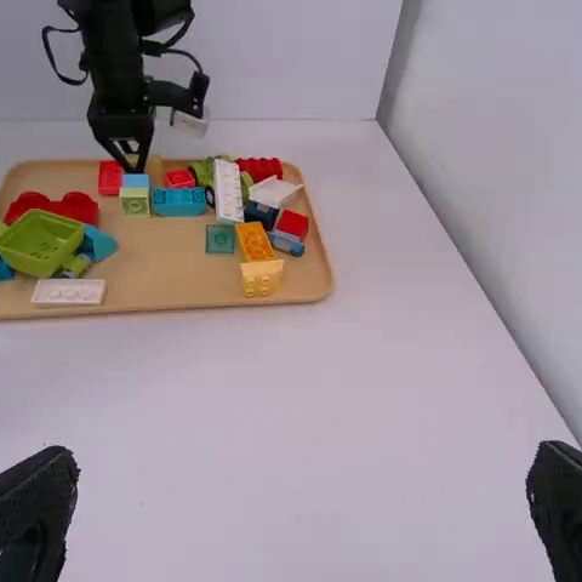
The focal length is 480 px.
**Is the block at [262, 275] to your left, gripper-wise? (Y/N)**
Y.

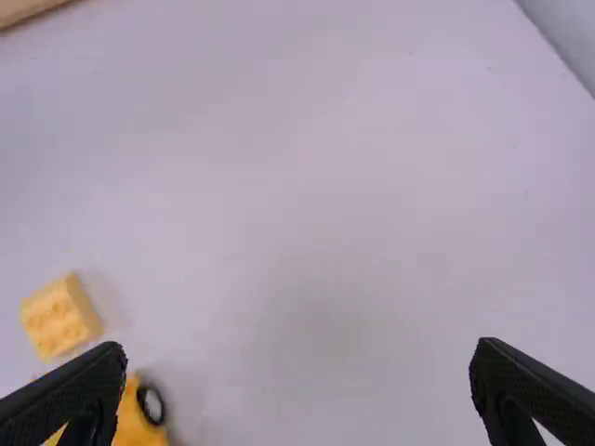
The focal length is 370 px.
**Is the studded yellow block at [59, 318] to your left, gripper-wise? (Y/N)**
Y.

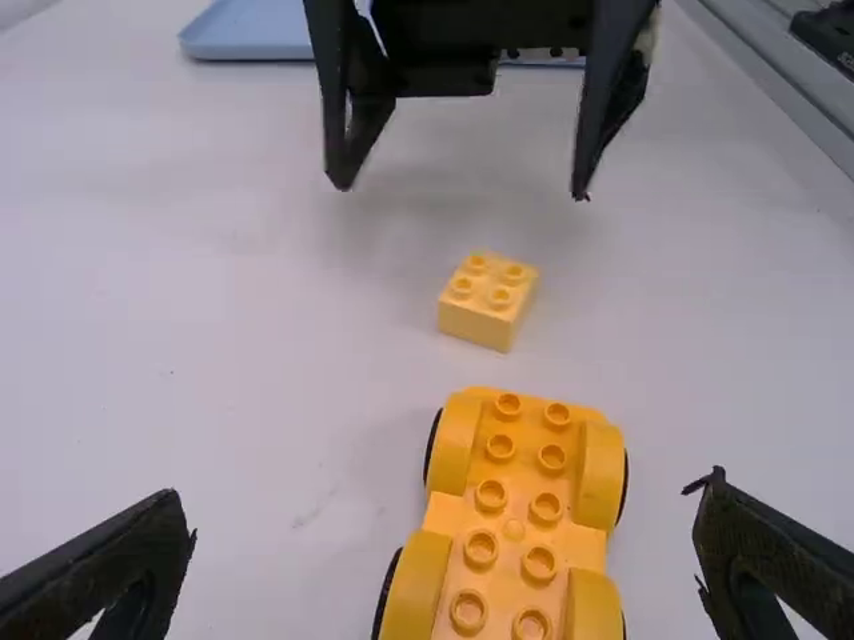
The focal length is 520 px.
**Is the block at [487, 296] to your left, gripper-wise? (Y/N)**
N.

